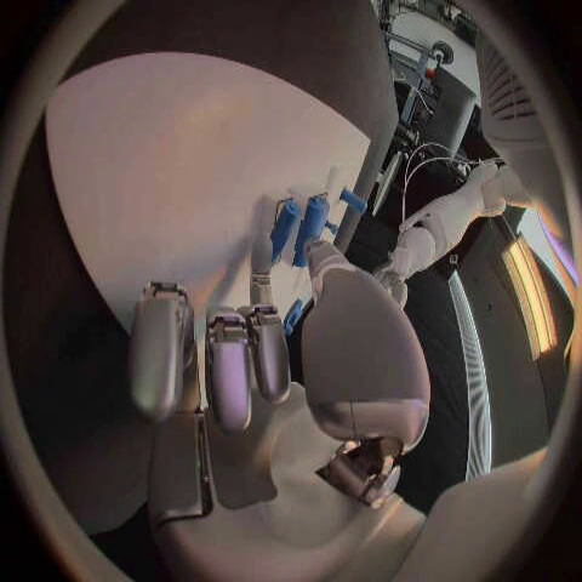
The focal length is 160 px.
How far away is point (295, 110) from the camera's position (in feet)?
0.298

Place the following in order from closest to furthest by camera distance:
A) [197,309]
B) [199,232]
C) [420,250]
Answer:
1. [199,232]
2. [197,309]
3. [420,250]

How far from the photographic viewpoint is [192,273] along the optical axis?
95mm

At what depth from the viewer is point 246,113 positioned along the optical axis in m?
0.069

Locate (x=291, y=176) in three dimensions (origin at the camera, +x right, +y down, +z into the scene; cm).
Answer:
(0.4, -7.8, 12.7)

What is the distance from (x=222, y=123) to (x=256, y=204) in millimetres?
55

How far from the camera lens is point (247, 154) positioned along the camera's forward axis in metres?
0.085

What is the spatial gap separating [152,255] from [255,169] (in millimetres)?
75

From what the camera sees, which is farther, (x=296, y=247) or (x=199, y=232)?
(x=296, y=247)

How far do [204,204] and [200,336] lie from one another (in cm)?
9.2

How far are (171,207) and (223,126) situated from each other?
4.3 cm

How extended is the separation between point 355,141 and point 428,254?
297mm

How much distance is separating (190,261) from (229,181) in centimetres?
4.6

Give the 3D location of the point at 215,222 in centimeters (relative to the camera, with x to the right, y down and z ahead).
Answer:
(-4.4, -3.4, 9.3)

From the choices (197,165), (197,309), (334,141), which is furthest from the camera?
(334,141)

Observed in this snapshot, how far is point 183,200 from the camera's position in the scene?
0.226 ft

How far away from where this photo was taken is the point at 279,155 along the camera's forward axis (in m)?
0.105

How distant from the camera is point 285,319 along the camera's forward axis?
345mm

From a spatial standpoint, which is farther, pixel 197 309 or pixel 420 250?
pixel 420 250

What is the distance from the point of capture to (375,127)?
238mm

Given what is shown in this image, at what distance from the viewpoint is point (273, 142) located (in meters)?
0.094

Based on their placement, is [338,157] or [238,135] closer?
[238,135]

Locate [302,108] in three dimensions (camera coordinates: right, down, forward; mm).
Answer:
(12, -110, 94)
